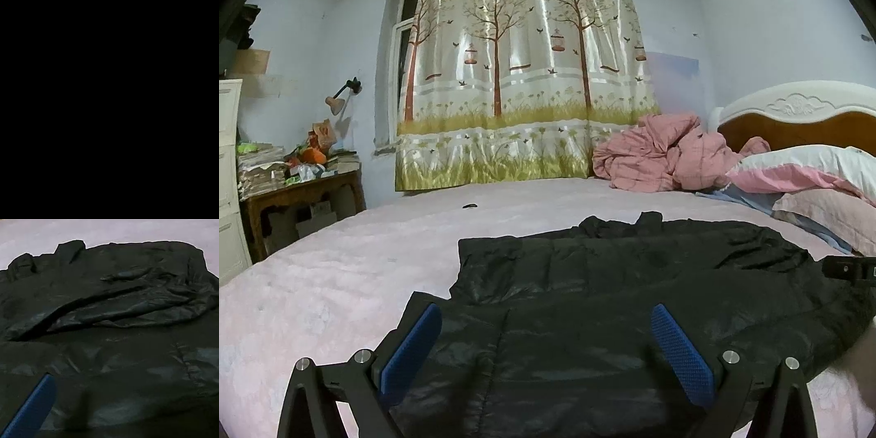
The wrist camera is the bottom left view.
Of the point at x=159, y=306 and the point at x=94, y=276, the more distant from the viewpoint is the point at x=94, y=276.
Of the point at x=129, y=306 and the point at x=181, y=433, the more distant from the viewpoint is the point at x=129, y=306.
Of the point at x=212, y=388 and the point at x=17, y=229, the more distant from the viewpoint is the point at x=17, y=229.
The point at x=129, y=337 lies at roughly 194 mm from the camera.
